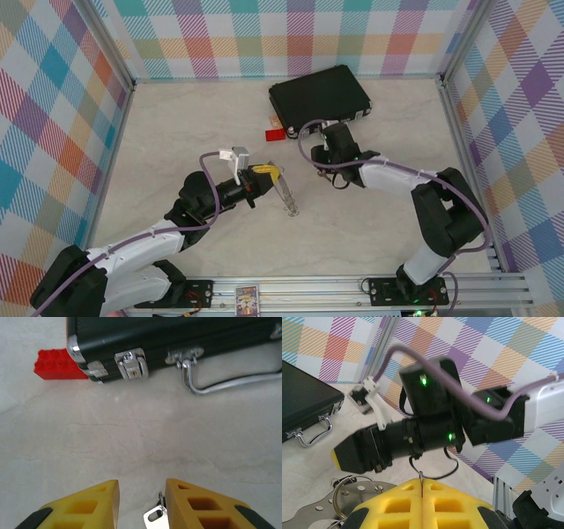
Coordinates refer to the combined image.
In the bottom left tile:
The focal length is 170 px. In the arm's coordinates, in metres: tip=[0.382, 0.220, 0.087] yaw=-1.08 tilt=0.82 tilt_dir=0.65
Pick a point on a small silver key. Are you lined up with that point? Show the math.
Small silver key: pixel (153, 516)
Spot straight below the gripper: (154, 487)
Error right in the image ≈ -0.002 m
Error up in the image ≈ -0.024 m
Image right, in the arm's axes = (cos(yaw), sin(yaw)) = (cos(-1.08), sin(-1.08)) = (0.471, -0.882)
Image up, in the arm's axes = (-sin(yaw), cos(yaw)) = (0.882, 0.471)
Move = error right · image right + error up · image up = -0.002 · (0.471, -0.882) + (-0.024) · (0.882, 0.471) = (-0.022, -0.010) m
New position = tip + move = (0.382, 0.220) + (-0.022, -0.010) = (0.360, 0.210) m
Distance to move = √((-0.022)² + (-0.010)²) = 0.024 m
Lined up (within 0.02 m)? 0.024 ≥ 0.02, so no
